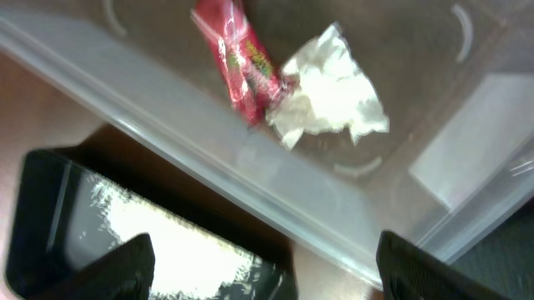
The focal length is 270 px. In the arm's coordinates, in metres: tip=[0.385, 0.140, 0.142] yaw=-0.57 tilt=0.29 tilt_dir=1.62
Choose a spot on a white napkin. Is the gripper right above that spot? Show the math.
White napkin: pixel (332, 103)
Spot straight below the gripper: (292, 163)
Error right in the picture ≈ 0.026 m
Error up in the picture ≈ 0.045 m
Picture right, in the arm's axes = (cos(yaw), sin(yaw)) = (cos(-0.57), sin(-0.57)) = (0.842, -0.540)
Picture up, in the arm's axes = (-sin(yaw), cos(yaw)) = (0.540, 0.842)
Move = error right × picture right + error up × picture up = 0.026 × (0.842, -0.540) + 0.045 × (0.540, 0.842) = (0.046, 0.024) m
Goal = tip + move = (0.385, 0.140) + (0.046, 0.024) = (0.431, 0.164) m
Distance to move = √(0.046² + 0.024²) = 0.052 m
Lined up (within 0.02 m)? 0.052 ≥ 0.02, so no
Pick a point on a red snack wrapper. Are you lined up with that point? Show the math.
Red snack wrapper: pixel (256, 87)
Spot straight below the gripper: (292, 163)
Error right in the picture ≈ -0.026 m
Error up in the picture ≈ 0.056 m
Picture right, in the arm's axes = (cos(yaw), sin(yaw)) = (cos(-0.57), sin(-0.57)) = (0.842, -0.540)
Picture up, in the arm's axes = (-sin(yaw), cos(yaw)) = (0.540, 0.842)
Move = error right × picture right + error up × picture up = -0.026 × (0.842, -0.540) + 0.056 × (0.540, 0.842) = (0.008, 0.061) m
Goal = tip + move = (0.385, 0.140) + (0.008, 0.061) = (0.393, 0.201) m
Distance to move = √(0.008² + 0.061²) = 0.062 m
Lined up (within 0.02 m)? 0.062 ≥ 0.02, so no
